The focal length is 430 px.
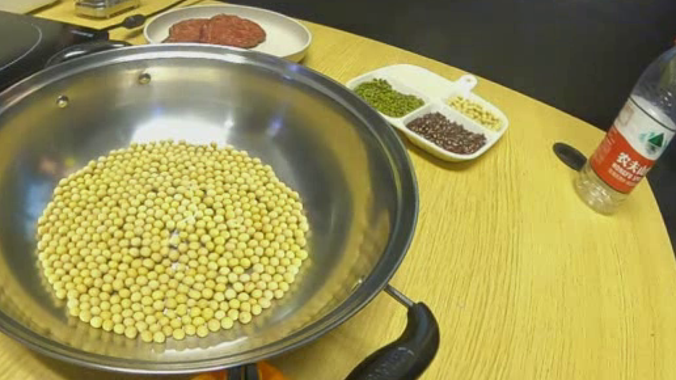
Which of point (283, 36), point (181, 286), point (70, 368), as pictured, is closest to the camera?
point (70, 368)

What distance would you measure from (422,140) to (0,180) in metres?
0.342

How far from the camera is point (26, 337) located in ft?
0.369

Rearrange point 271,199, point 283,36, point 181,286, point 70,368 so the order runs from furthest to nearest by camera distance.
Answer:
point 283,36, point 271,199, point 181,286, point 70,368

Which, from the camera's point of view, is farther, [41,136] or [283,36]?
[283,36]

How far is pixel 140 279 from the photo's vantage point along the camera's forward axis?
20.8 cm

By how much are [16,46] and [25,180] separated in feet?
0.701

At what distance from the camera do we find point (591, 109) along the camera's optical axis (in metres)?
0.576

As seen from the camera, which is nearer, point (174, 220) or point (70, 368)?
point (70, 368)

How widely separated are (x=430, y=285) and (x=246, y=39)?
389mm

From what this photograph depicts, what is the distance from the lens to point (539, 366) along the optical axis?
235 millimetres

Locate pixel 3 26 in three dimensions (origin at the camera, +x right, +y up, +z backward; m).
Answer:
(-0.370, 0.221, -0.334)

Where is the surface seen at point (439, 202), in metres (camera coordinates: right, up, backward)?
(0.086, -0.012, -0.347)

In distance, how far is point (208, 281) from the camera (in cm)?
22.0

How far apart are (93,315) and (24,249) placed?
0.063m

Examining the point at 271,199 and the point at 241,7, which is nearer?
the point at 271,199

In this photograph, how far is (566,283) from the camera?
0.300m

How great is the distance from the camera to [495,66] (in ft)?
1.953

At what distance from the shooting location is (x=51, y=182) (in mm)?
230

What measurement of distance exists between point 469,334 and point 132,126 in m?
0.287

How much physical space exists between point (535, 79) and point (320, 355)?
1.867 feet

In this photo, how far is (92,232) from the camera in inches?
8.63

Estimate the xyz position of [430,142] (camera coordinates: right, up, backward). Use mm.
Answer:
(88, 50, -387)
